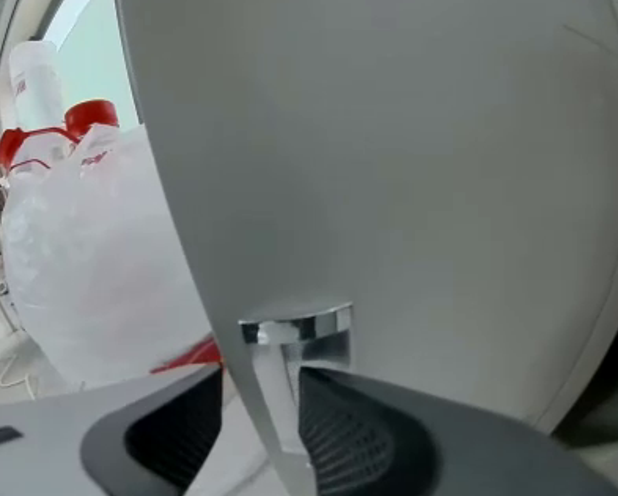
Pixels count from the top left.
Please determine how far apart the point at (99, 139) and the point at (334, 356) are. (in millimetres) About 220 millimetres, straight-line.
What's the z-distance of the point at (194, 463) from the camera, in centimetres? 6.9 centimetres from the camera.
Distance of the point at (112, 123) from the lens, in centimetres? The point at (112, 123) sits about 19.7 centimetres away.
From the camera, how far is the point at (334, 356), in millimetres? Roughly 104 millimetres from the viewpoint.
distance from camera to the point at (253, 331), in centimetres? Roughly 9.3 centimetres from the viewpoint.
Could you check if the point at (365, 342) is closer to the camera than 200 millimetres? Yes
